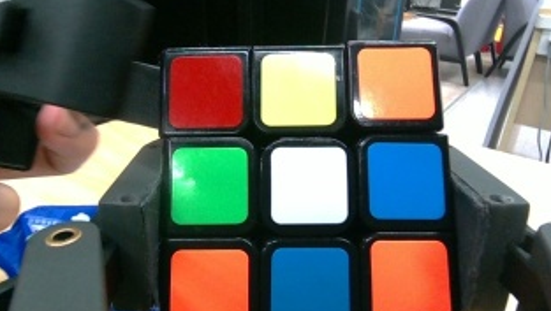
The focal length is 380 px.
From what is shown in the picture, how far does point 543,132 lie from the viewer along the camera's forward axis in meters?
1.441

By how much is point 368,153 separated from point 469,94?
10.324 ft

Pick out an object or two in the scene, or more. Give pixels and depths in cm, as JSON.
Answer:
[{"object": "cube", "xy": [305, 192], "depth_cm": 7.8}]

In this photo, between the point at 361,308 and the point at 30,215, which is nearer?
the point at 361,308

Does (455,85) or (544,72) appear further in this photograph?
(455,85)

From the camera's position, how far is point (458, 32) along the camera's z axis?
2.954 m

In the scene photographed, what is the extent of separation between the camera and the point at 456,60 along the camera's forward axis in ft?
10.119

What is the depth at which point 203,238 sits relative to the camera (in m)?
0.078

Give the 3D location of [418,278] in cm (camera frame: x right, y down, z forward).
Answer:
(2.8, 2.5, 7.8)

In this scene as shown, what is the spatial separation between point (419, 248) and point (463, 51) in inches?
133.20

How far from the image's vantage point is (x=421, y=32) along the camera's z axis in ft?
10.236

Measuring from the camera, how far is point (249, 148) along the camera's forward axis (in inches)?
3.07

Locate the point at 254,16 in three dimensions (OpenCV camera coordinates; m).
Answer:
(-0.084, -0.547, 1.478)

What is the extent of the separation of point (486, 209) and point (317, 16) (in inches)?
55.58

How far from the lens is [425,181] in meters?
0.079

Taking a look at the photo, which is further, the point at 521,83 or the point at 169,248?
the point at 521,83

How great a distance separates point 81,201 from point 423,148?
1.148 feet

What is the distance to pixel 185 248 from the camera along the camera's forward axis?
3.03 inches
